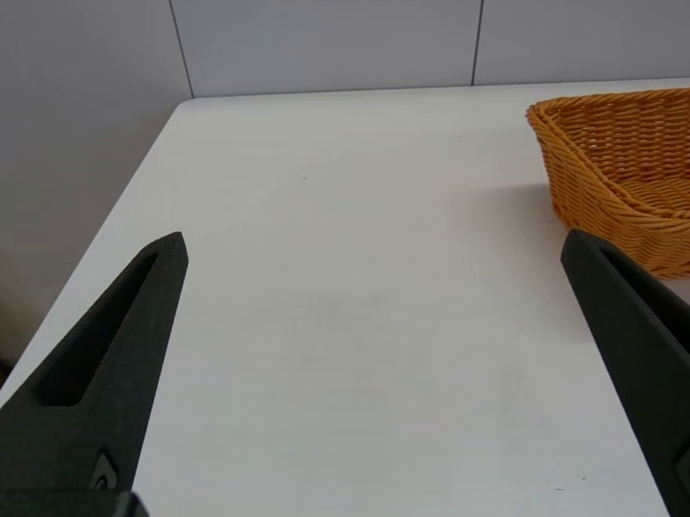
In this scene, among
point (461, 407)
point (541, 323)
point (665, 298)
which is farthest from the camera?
point (541, 323)

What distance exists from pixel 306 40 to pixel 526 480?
58.2cm

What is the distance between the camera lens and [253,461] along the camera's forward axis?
0.294m

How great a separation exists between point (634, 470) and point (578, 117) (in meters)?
0.310

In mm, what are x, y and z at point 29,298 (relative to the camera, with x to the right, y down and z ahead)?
(-635, 80, 1002)

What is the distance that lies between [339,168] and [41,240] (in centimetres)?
64.4

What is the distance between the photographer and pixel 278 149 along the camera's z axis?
0.586m

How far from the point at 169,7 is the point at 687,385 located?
0.705 metres

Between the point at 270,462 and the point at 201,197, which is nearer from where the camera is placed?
the point at 270,462

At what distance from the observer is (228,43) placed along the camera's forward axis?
66.3cm

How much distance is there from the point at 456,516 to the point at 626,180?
1.278ft

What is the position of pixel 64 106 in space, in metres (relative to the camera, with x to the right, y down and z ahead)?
(-0.404, -0.220, 0.722)

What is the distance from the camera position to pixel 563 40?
2.195 ft

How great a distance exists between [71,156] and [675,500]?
2.851 feet

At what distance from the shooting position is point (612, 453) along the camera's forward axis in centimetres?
29.1

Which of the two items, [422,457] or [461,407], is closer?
[422,457]

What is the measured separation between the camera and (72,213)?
85.1cm

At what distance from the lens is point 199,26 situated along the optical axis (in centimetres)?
64.9

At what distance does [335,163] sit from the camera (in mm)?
557

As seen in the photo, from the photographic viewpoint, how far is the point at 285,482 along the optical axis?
28.3cm

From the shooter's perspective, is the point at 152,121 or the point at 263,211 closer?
the point at 263,211

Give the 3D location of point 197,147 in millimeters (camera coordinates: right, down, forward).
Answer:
(-175, -132, 596)

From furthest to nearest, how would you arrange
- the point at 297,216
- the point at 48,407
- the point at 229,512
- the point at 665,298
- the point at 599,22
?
1. the point at 599,22
2. the point at 297,216
3. the point at 229,512
4. the point at 665,298
5. the point at 48,407
